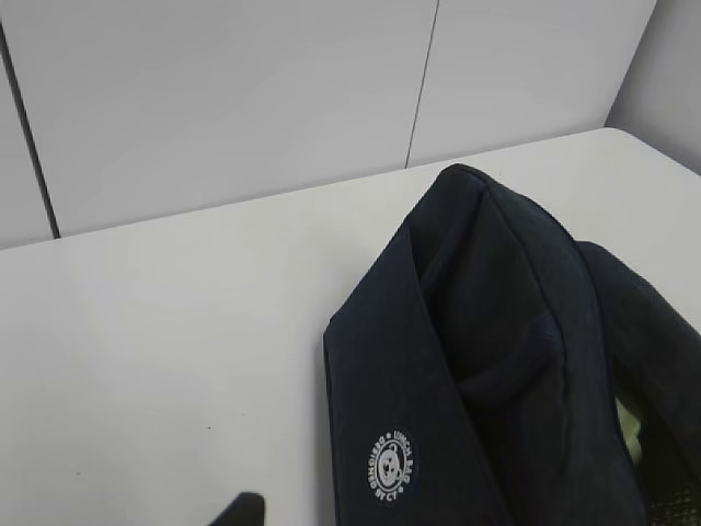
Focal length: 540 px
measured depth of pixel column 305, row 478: 35cm.
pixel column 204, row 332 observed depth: 43cm.
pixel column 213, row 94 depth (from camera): 50cm.
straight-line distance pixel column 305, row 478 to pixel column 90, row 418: 15cm.
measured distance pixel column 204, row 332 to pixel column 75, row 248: 16cm.
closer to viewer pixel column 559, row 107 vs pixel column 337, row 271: Pixel column 337, row 271.
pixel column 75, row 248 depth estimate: 49cm.
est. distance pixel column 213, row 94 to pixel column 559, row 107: 48cm.
